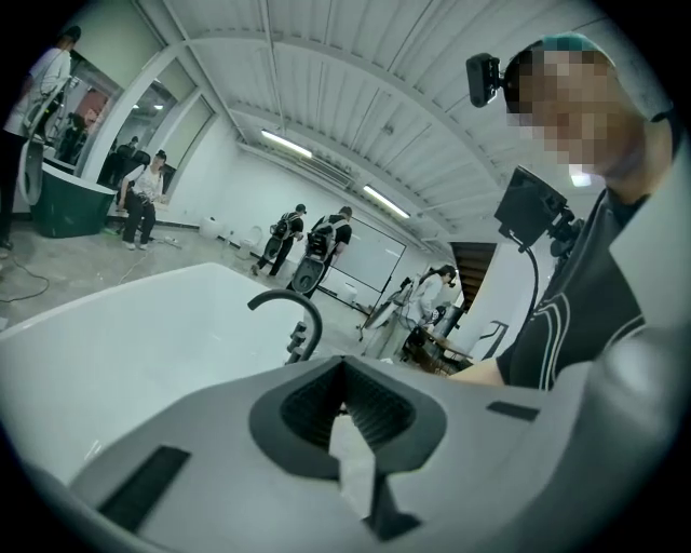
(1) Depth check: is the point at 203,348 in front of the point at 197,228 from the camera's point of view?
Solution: yes
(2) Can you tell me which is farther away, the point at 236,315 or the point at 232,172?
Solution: The point at 232,172 is further.
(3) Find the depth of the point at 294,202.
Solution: The depth is 3.81 meters.
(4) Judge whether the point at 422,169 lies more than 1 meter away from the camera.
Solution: yes
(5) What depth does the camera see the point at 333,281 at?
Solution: Maybe 4.31 meters.
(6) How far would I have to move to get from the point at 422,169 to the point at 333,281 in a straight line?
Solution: I get 3.21 meters.
